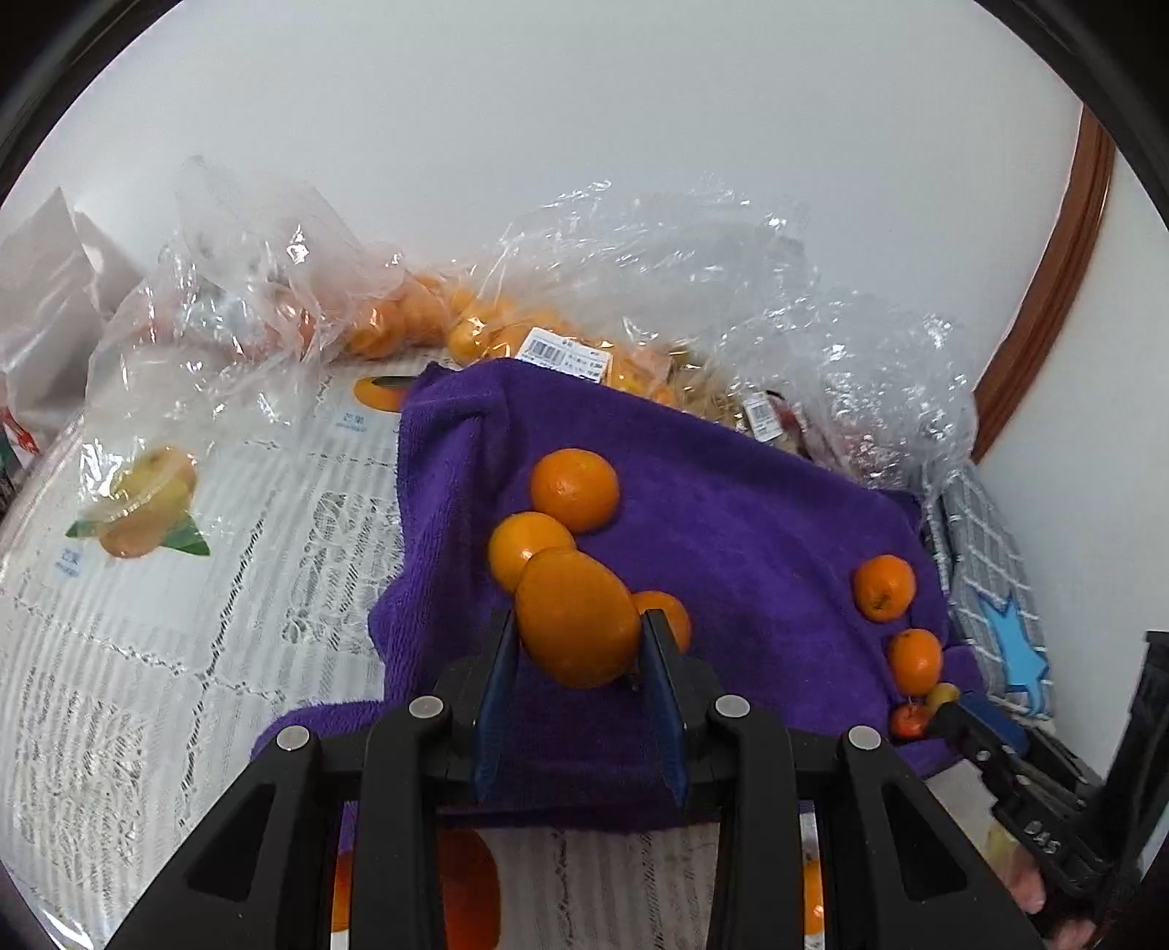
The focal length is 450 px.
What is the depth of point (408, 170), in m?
0.264
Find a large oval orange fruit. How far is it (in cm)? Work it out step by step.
Pixel: (578, 618)
Edge pixels: (524, 647), (624, 587)
Size in the image = sqrt((624 - 524)^2 + (647 - 587)^2) = 117 px
True size ≈ 3.0 cm
Distance from the camera = focal length * true size / size in the image = 450 * 3.0 / 117 = 11.5 cm
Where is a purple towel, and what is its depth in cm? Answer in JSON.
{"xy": [749, 532], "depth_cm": 25.7}
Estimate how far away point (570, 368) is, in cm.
27.7
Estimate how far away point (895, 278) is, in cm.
36.1
